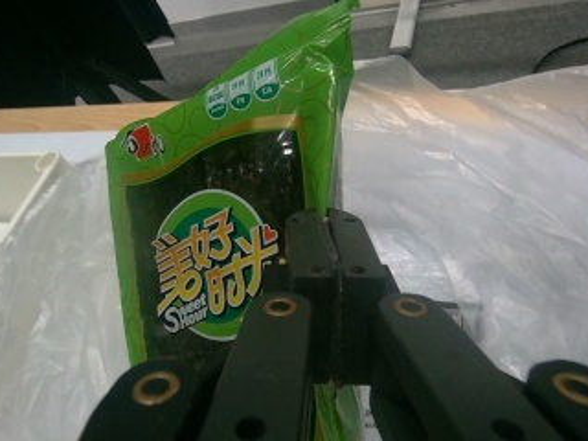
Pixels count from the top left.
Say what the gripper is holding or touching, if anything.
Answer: The gripper's black jaws appear to be closed on the right side of a green seaweed snack packet.
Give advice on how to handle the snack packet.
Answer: Grip it gently by its edge so the thin, brittle contents aren't crushed.
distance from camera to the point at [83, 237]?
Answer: 8.2 inches.
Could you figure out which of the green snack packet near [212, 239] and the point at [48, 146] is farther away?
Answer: The point at [48, 146].
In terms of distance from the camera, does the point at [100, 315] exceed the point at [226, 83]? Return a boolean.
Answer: True
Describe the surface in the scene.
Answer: A table covered with clear plastic sheeting
